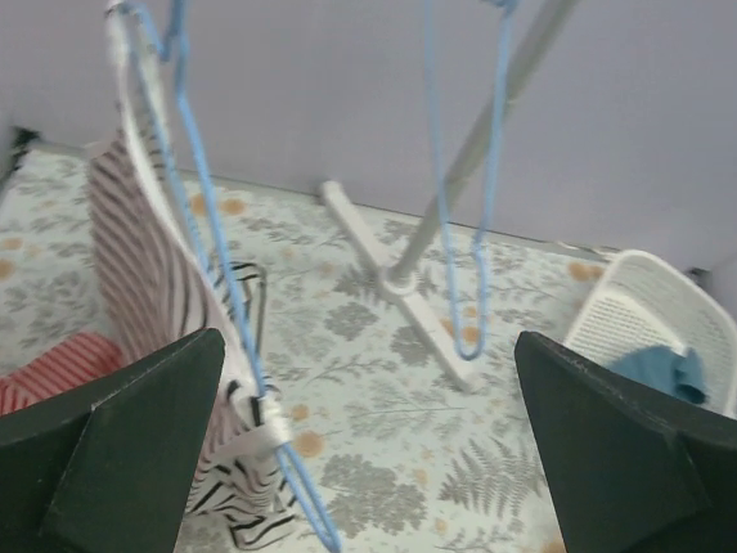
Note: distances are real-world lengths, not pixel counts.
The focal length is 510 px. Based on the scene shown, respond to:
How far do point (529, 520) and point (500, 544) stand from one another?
0.169 ft

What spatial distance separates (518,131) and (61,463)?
69.7cm

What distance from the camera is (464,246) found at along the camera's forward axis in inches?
32.05

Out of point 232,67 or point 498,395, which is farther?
point 498,395

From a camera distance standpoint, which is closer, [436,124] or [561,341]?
[436,124]

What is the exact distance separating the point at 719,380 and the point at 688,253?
27.3 centimetres

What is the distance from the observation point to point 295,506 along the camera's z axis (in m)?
0.557

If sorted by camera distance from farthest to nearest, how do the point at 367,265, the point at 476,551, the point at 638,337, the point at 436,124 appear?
the point at 638,337, the point at 367,265, the point at 436,124, the point at 476,551

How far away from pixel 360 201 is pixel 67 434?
75.1 centimetres

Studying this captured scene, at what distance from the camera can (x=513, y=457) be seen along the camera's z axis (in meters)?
0.655

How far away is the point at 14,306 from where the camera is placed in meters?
0.582

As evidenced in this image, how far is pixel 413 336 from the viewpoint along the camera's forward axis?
27.75 inches

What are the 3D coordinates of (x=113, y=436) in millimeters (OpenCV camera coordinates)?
(-45, 28, 88)

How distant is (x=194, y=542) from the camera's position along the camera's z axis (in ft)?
1.688

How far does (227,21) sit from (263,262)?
0.982 feet

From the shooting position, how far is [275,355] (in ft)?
2.090

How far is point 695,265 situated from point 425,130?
2.063ft

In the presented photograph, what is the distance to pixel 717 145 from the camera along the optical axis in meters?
0.694

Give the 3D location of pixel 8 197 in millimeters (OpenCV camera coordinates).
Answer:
(-463, -102, 646)

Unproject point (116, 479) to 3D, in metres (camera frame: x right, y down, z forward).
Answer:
(-0.045, 0.036, 0.089)

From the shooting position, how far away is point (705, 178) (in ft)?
2.451

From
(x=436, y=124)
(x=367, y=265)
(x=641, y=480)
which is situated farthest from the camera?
(x=367, y=265)

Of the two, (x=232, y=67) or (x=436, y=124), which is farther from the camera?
(x=436, y=124)
